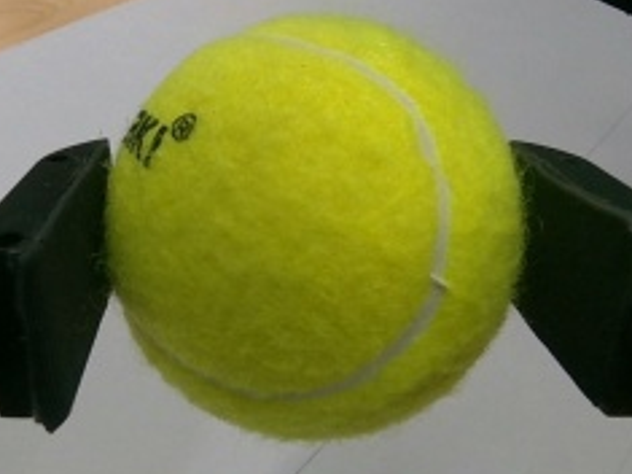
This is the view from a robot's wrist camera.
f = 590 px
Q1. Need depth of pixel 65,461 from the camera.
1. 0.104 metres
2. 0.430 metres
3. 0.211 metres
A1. 3. 0.211 metres

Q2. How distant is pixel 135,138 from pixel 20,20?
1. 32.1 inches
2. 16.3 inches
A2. 2. 16.3 inches

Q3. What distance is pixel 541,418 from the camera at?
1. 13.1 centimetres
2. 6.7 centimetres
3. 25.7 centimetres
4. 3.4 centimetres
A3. 3. 25.7 centimetres

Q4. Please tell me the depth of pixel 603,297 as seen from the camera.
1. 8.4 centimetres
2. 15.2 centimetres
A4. 1. 8.4 centimetres

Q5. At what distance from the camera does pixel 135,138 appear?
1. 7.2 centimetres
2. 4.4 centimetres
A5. 1. 7.2 centimetres

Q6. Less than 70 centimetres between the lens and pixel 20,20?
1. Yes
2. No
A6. 1. Yes

